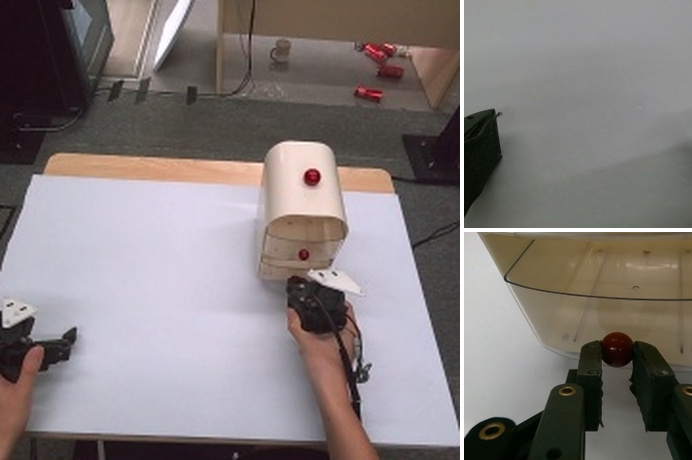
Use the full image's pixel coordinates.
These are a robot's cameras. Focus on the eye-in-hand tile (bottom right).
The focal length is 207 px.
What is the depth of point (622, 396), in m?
0.149
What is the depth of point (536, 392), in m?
0.159
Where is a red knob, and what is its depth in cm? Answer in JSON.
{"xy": [616, 348], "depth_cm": 9.7}
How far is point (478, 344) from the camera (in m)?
0.196
